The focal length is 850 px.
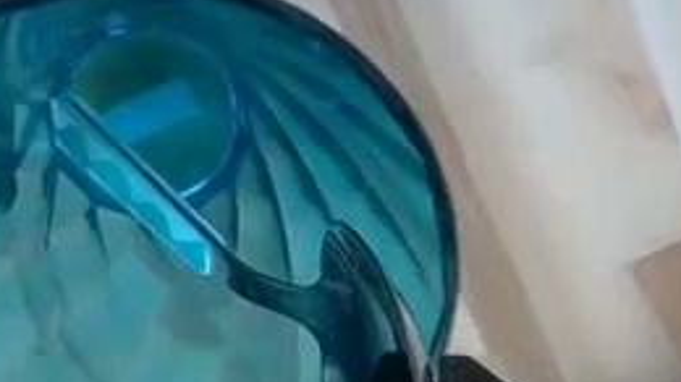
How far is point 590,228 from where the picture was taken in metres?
0.282

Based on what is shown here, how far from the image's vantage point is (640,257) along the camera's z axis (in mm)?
283

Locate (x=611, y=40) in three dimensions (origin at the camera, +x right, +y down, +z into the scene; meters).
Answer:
(0.086, -0.047, 0.271)

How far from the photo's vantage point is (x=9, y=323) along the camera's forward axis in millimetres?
131

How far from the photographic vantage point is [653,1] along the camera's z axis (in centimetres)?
26.9

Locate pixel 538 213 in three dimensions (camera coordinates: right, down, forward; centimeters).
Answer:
(6.6, 0.8, 28.2)

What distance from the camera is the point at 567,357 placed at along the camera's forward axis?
29.0 centimetres

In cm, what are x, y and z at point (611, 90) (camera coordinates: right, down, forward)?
(8.7, -3.2, 27.4)

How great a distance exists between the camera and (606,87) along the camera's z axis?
0.274 m

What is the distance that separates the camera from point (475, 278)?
287 millimetres

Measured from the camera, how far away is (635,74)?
273mm

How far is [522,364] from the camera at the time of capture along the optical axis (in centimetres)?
29.1
